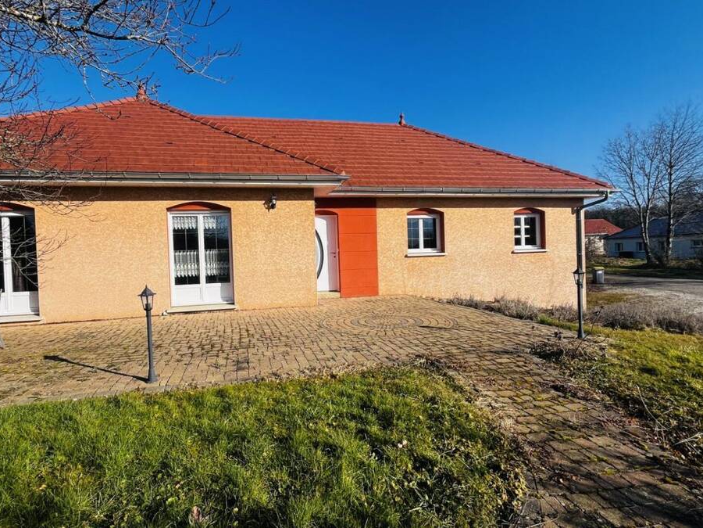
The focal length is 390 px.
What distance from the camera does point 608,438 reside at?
132 inches

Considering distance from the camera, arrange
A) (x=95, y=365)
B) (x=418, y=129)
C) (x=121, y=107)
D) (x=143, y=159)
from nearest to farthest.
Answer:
1. (x=95, y=365)
2. (x=143, y=159)
3. (x=121, y=107)
4. (x=418, y=129)

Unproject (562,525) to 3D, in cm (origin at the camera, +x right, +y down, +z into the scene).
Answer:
(122, 152, 235)

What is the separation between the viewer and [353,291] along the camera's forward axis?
36.9 feet

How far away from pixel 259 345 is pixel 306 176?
173 inches

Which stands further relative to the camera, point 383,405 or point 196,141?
point 196,141

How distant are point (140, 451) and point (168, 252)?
6.51m

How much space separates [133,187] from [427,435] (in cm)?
792

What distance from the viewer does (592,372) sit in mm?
4788

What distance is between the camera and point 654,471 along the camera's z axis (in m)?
2.94

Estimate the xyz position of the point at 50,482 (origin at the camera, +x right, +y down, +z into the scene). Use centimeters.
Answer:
(-206, 149, 251)

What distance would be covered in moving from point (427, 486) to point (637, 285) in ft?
81.8

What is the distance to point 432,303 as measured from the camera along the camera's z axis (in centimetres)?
1018

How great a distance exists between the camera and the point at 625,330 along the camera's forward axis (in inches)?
301

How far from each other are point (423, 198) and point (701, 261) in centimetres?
3113

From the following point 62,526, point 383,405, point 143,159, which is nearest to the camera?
point 62,526

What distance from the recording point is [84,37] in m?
4.07

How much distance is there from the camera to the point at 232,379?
4.45 meters

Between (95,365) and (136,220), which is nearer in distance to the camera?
(95,365)

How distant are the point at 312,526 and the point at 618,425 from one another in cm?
292

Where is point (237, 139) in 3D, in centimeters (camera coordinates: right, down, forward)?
(-297, -322, 986)

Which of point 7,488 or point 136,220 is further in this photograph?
point 136,220

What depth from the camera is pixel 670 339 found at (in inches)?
263
